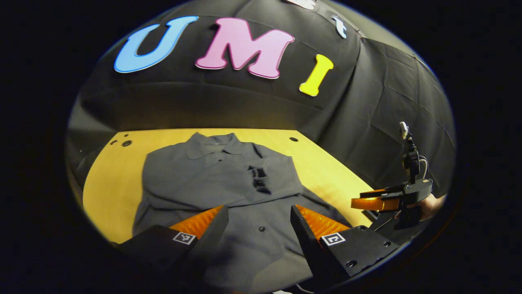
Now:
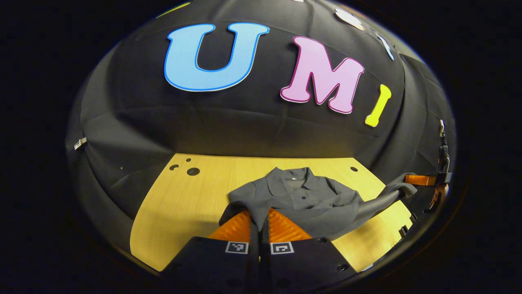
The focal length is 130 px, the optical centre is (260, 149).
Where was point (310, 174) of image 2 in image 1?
[233, 139]
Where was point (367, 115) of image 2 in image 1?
[301, 82]
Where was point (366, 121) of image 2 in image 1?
[301, 89]
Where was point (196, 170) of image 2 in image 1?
[129, 142]
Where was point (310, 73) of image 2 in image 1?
[227, 44]
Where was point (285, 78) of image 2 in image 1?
[202, 51]
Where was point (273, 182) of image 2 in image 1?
[190, 146]
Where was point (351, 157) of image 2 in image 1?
[294, 130]
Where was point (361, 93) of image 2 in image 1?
[291, 61]
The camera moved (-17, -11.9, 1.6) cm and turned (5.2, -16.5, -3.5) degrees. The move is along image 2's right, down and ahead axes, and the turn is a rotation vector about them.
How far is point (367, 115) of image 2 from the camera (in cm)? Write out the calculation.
Same point in image 1: (301, 82)
Lens distortion: too large to triangulate
Depth ≈ 49.5 cm
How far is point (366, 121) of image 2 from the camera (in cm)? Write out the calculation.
Same point in image 1: (301, 89)
Lens distortion: too large to triangulate
Depth ≈ 52.0 cm
